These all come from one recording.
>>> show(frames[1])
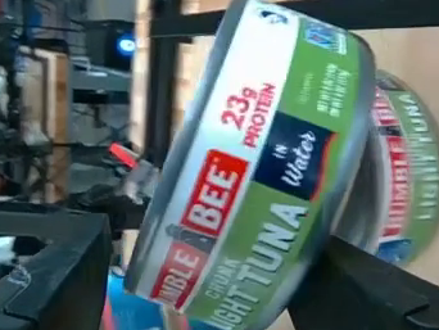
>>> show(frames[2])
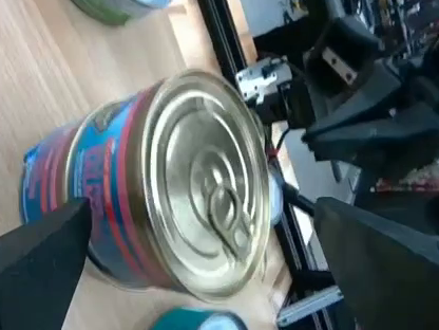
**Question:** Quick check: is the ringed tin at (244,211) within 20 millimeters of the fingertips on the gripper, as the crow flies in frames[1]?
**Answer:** nope

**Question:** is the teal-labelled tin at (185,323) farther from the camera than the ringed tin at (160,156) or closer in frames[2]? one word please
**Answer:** farther

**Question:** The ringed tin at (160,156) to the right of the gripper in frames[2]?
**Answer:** nope

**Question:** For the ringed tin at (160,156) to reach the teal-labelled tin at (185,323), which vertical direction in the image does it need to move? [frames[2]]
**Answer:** down

